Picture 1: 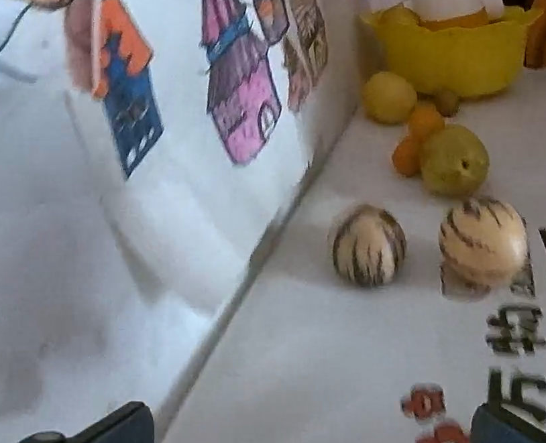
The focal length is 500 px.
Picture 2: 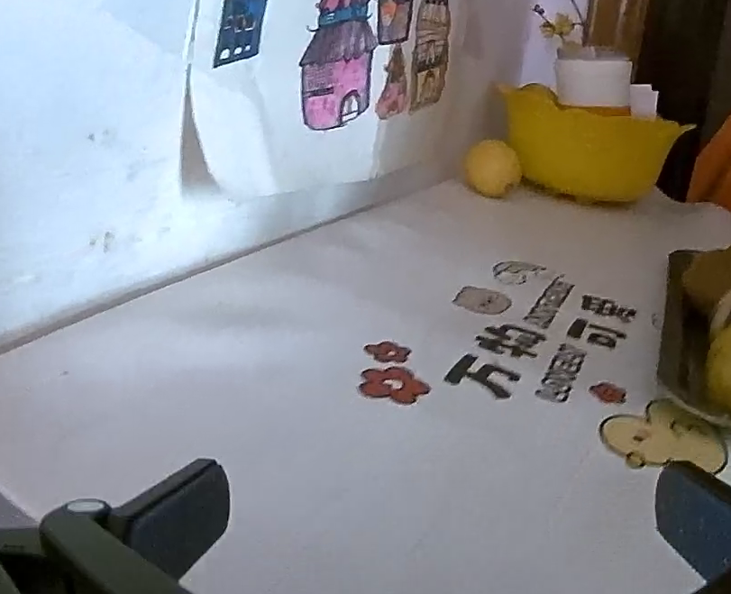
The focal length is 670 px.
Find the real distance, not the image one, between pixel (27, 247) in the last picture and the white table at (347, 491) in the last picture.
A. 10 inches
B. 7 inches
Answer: B.
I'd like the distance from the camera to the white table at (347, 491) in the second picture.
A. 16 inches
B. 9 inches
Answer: B.
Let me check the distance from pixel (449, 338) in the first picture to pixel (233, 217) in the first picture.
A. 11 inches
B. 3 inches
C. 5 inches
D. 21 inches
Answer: C.
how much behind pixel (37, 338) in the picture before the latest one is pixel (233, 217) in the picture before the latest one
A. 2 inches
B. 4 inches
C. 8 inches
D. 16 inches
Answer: B.
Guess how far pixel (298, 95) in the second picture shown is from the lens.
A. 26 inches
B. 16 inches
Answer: B.
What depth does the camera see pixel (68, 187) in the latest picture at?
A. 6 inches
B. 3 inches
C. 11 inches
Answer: C.
